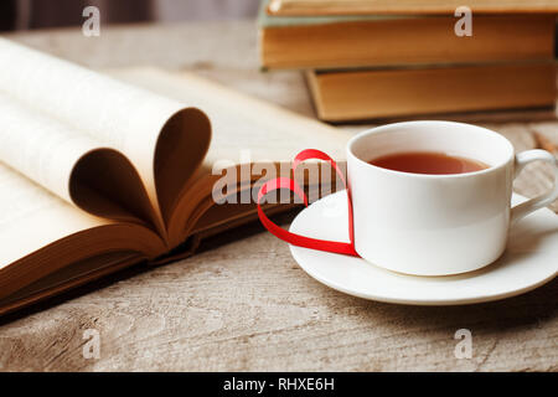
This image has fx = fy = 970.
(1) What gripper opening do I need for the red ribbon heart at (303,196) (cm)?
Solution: Approximately 4.8 centimetres
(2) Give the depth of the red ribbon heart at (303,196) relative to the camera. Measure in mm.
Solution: Approximately 499 millimetres
